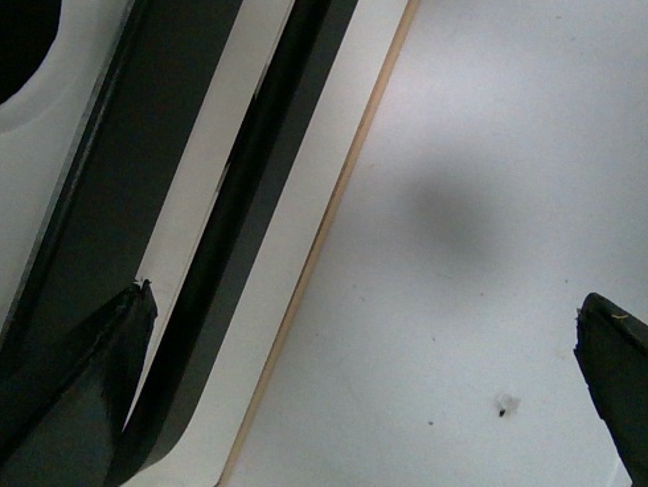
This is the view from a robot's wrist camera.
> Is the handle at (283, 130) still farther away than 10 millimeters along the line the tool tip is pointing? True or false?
true
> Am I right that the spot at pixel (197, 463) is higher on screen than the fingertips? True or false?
False.
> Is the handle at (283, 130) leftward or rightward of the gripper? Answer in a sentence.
Compared with the jaws, the handle at (283, 130) is off to the left.
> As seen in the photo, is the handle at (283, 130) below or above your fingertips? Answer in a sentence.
The handle at (283, 130) appears above the fingertips in the photo.
